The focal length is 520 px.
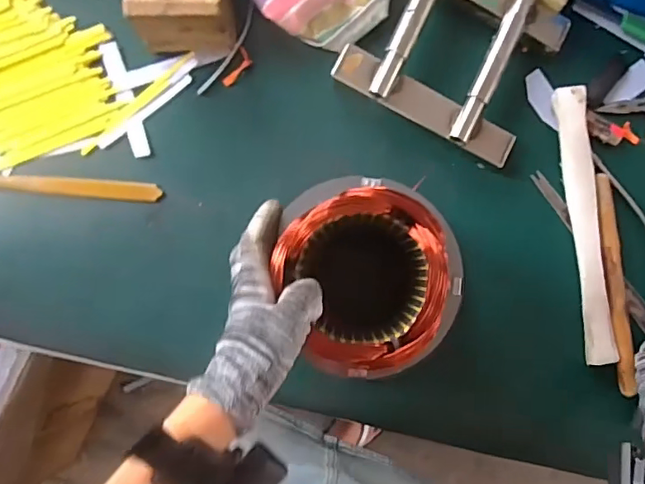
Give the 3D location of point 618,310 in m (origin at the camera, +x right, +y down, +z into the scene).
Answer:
(0.327, 0.073, 0.515)

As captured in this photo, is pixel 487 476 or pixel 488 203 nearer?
pixel 488 203

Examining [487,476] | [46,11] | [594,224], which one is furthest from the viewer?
[487,476]

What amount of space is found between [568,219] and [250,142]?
0.348 m

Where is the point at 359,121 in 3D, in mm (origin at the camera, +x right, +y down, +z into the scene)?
(44, -126, 572)

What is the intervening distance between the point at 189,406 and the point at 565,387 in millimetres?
401

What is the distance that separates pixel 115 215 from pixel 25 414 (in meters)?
0.504

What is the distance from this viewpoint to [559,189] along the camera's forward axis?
0.542 meters

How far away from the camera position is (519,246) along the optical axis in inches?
21.78

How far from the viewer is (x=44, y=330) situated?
1.806ft

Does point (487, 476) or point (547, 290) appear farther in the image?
point (487, 476)

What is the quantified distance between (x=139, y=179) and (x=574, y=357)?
1.608 feet

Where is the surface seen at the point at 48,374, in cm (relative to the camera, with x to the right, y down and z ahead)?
(-42.3, 21.7, 89.4)

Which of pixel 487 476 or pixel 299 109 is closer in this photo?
pixel 299 109

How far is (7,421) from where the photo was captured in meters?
0.849

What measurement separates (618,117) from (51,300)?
0.622m

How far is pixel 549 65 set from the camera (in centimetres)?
56.0

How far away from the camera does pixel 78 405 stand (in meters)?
1.139

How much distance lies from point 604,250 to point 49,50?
58.7cm

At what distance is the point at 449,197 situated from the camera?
56.7 cm

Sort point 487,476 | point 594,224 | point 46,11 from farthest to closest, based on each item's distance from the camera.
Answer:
point 487,476 → point 46,11 → point 594,224

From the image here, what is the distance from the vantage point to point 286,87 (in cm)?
57.2

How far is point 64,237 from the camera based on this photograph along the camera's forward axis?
0.550 metres
